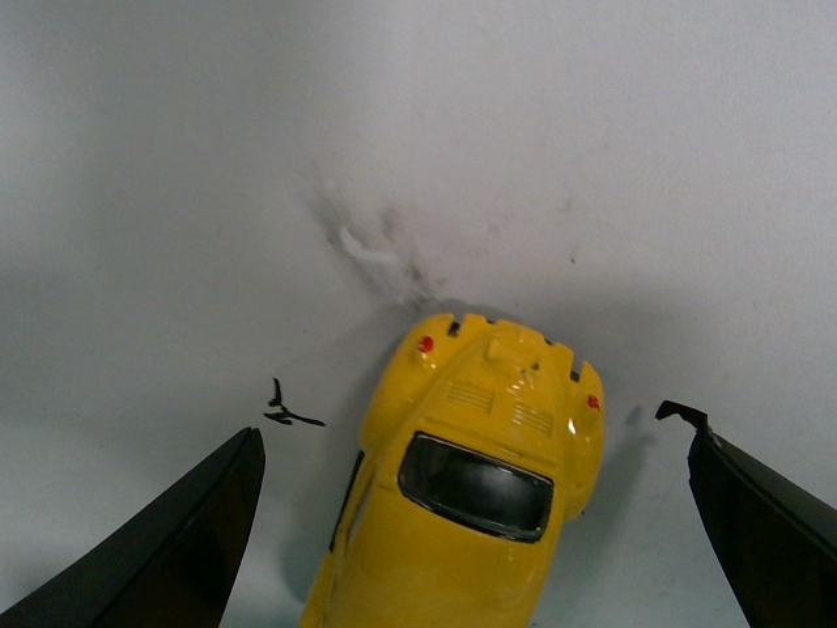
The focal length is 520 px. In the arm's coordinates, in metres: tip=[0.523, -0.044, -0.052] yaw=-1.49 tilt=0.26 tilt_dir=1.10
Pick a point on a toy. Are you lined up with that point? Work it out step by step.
Toy: pixel (484, 428)
Spot straight below the gripper: (463, 431)
Gap right in the image ≈ 0.004 m
Gap up in the image ≈ 0.009 m
Image right, in the arm's axes = (cos(yaw), sin(yaw)) = (cos(-1.49), sin(-1.49)) = (0.081, -0.997)
Image up, in the arm's axes = (-sin(yaw), cos(yaw)) = (0.997, 0.081)
Move = gap right · image right + gap up · image up = 0.004 · (0.081, -0.997) + 0.009 · (0.997, 0.081) = (0.009, -0.003) m
Goal = tip + move = (0.523, -0.044) + (0.009, -0.003) = (0.532, -0.047) m
Distance to move = √(0.009² + (-0.003)²) = 0.009 m
Lined up (within 0.02 m)? 0.009 < 0.02, so yes
